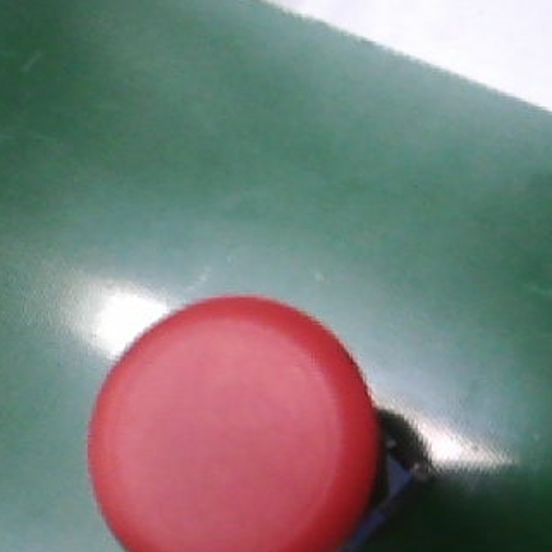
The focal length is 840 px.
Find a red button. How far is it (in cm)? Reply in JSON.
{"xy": [236, 432], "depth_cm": 8.7}
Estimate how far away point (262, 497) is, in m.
0.086
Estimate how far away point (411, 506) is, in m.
0.175
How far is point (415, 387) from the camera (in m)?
0.178
